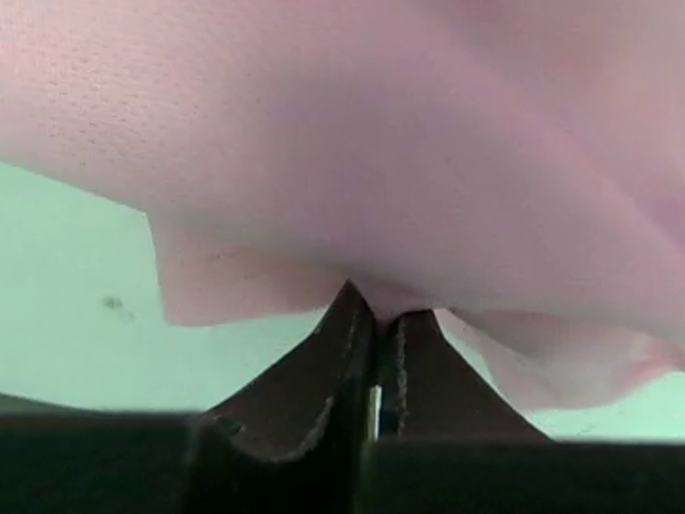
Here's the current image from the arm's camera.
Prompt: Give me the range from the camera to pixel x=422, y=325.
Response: I'd say 4.5 in.

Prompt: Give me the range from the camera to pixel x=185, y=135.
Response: I'd say 4.7 in.

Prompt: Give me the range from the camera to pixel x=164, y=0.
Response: I'd say 4.2 in.

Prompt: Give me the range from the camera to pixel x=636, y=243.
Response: I'd say 5.8 in.

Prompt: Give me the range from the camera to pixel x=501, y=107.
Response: I'd say 4.9 in.

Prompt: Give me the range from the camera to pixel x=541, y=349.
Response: I'd say 6.8 in.

